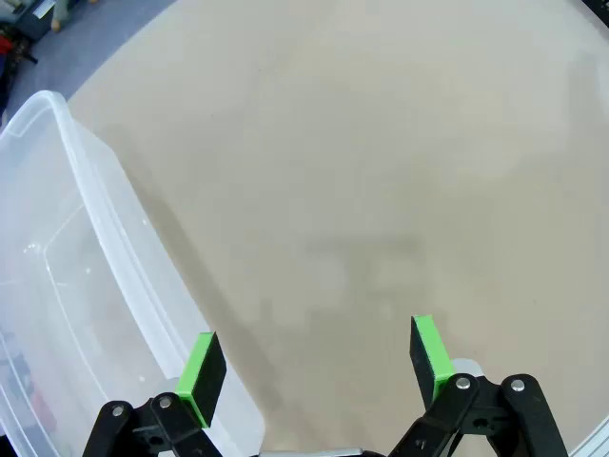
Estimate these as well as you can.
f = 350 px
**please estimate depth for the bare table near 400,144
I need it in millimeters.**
251 millimetres

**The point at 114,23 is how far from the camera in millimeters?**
1415 millimetres

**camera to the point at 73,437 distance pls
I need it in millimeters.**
272 millimetres

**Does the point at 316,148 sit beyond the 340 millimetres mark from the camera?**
no

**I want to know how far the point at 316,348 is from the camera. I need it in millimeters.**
244 millimetres

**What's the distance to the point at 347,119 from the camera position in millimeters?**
260 millimetres

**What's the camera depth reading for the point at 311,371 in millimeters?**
242 millimetres

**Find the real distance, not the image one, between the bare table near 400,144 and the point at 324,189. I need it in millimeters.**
69 millimetres

